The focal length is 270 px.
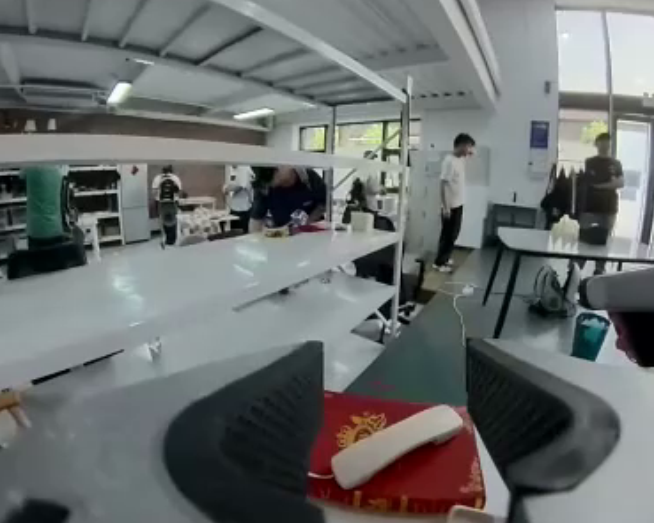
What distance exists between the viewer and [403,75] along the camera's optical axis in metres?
3.159

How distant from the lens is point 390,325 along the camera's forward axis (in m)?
1.848

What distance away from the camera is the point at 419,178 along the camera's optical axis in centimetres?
423.4

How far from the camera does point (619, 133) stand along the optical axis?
2.280 metres

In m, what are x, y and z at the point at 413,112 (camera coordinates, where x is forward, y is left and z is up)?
(4.200, -1.512, 2.722)

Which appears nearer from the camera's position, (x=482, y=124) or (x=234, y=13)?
(x=234, y=13)

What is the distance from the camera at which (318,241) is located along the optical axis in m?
1.401

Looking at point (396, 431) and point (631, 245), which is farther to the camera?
point (631, 245)

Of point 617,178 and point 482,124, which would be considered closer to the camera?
point 617,178

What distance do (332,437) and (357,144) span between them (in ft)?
19.469

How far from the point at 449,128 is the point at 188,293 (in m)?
4.602

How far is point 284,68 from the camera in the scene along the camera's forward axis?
3.422 ft

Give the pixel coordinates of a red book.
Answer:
[431,483]

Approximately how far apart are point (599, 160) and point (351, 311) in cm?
291.6

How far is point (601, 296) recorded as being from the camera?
12.9 cm

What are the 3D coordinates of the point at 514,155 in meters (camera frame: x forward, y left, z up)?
(3.333, -2.963, 1.647)

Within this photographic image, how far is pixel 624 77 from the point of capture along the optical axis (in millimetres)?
1862

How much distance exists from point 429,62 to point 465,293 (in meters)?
2.523

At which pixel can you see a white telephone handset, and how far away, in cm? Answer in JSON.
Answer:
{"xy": [396, 447], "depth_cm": 32.6}
